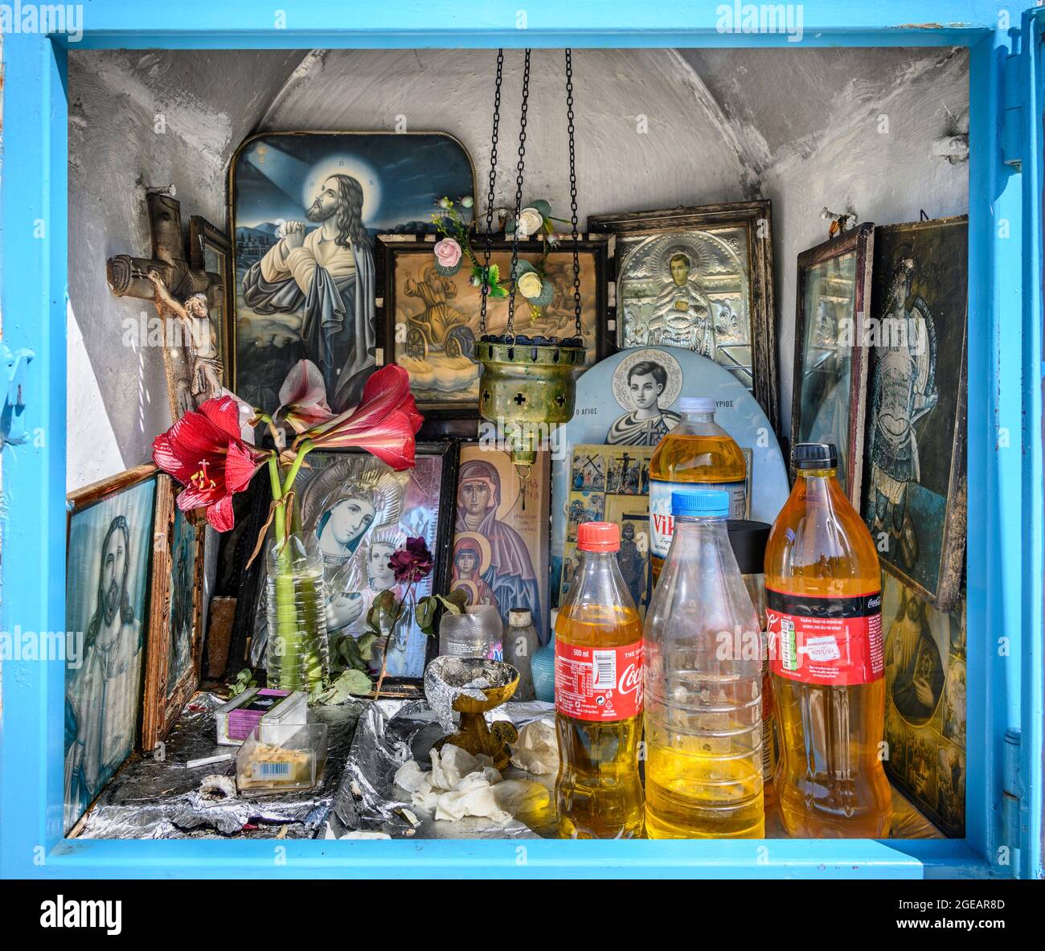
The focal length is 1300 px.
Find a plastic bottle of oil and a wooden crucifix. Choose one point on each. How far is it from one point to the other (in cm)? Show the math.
Plastic bottle of oil: pixel (825, 657), depth ≈ 95.1 cm
Wooden crucifix: pixel (174, 304), depth ≈ 116.6 cm
Difference across the image ≈ 60.5 cm
Depth difference = 116.6 − 95.1 = 21.5 cm
Total distance = √(difference across the image² + depth difference²) = √(60.5² + 21.5²) = 64.2 cm
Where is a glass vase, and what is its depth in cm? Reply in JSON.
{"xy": [297, 616], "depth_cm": 116.9}
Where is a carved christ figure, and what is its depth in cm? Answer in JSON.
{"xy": [194, 343], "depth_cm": 121.1}
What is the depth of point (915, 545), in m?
1.00
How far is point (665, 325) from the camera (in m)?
1.32
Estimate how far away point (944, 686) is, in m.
0.98
